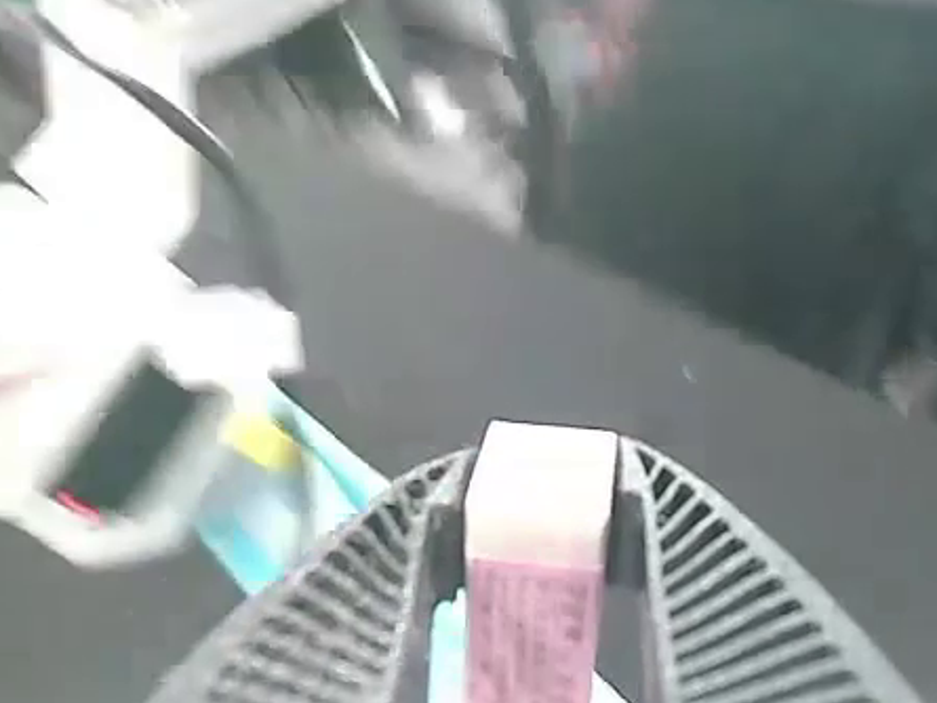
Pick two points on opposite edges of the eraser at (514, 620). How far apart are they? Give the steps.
Real size ≈ 1.7 cm
Opposite edges: (466, 615), (598, 630)
Apparent size = sqrt((598 - 466)^2 + (630 - 615)^2) = 133 px
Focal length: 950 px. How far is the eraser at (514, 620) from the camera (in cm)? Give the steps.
Depth = focal length * real size / apparent size = 950 * 1.7 / 133 = 12.1 cm
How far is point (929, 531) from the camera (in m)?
0.46
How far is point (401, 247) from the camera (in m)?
0.63
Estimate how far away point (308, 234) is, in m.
0.64
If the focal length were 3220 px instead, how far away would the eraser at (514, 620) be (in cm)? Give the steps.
Depth = focal length * real size / apparent size = 3220 * 1.7 / 133 = 41.2 cm
